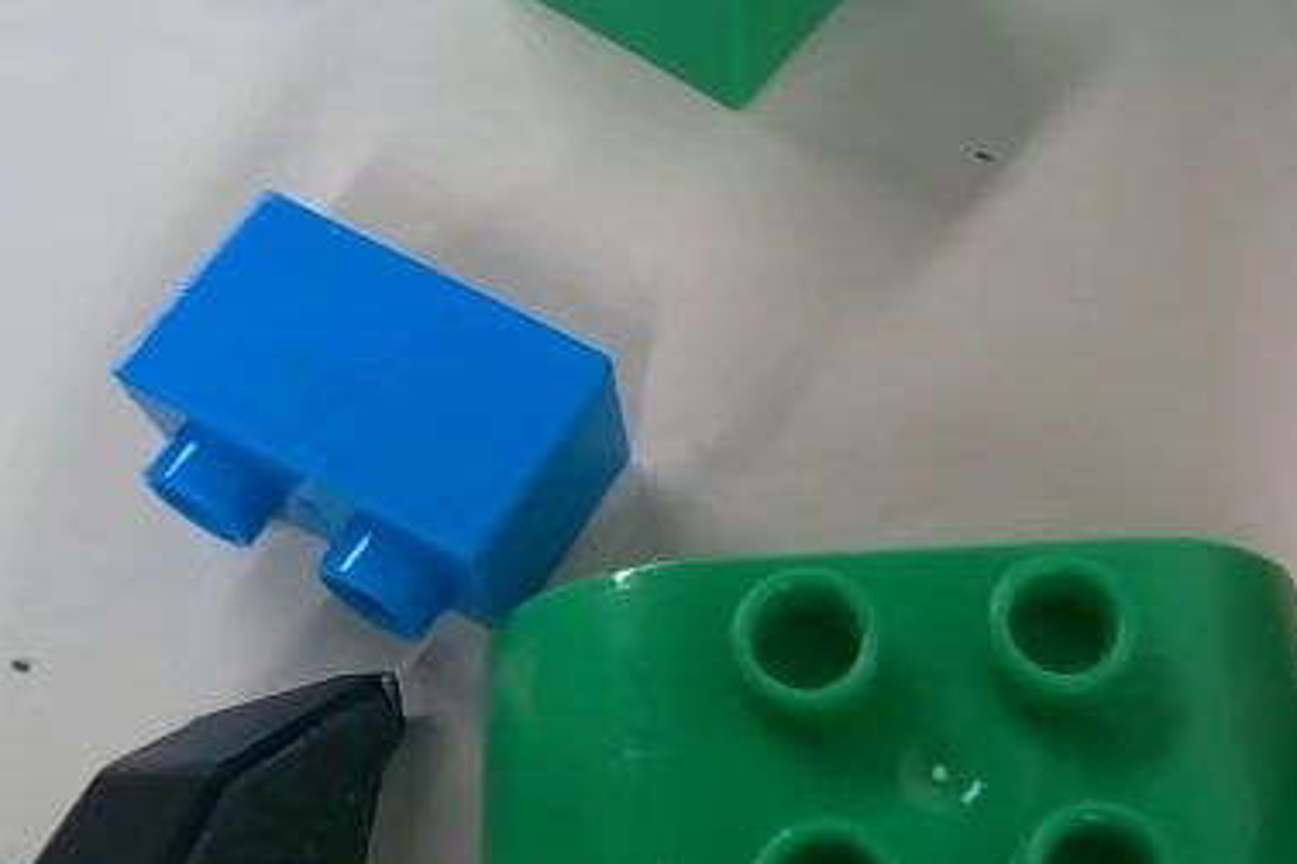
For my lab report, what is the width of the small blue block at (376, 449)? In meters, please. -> Roughly 0.02 meters.
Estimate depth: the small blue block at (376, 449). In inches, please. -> Roughly 4 inches.
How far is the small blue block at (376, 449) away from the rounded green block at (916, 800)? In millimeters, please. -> Roughly 45 millimeters.
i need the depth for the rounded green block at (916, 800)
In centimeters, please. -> Roughly 8 centimeters.
